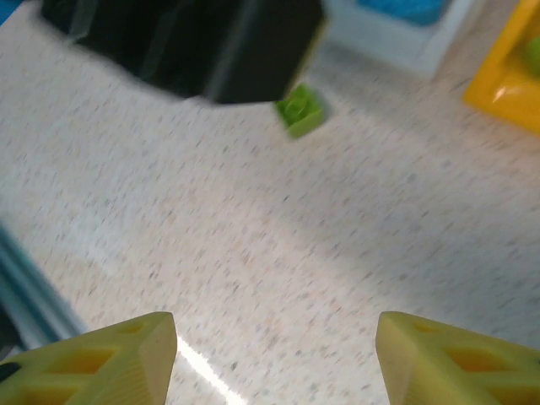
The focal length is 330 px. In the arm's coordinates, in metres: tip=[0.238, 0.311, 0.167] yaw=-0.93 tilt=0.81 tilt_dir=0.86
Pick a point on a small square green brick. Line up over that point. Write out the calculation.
Small square green brick: pixel (300, 111)
Spot straight below the gripper: (322, 322)
Error right in the image: about -0.006 m
Error up in the image: about 0.158 m
Image right, in the arm's axes = (cos(yaw), sin(yaw)) = (cos(-0.93), sin(-0.93)) = (0.598, -0.802)
Image up, in the arm's axes = (-sin(yaw), cos(yaw)) = (0.802, 0.598)
Move = error right * image right + error up * image up = -0.006 * (0.598, -0.802) + 0.158 * (0.802, 0.598) = (0.123, 0.099) m
Target = tip + move = (0.238, 0.311) + (0.123, 0.099) = (0.361, 0.410) m
Distance to move = sqrt(0.123^2 + 0.099^2) = 0.158 m
Lined up already (within 0.02 m)? 0.158 >= 0.02, so no
